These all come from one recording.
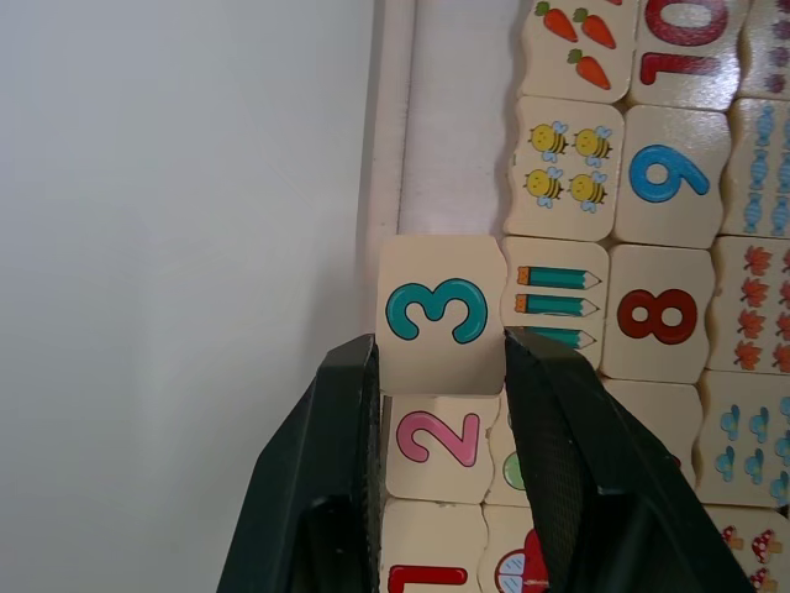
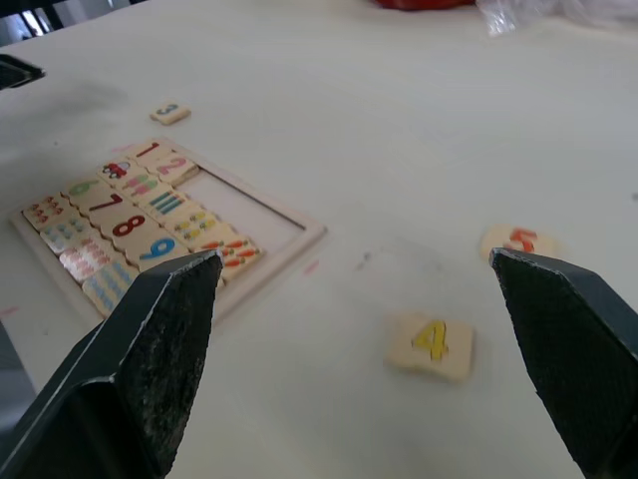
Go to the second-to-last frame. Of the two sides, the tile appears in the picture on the right.
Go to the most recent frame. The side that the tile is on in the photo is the right.
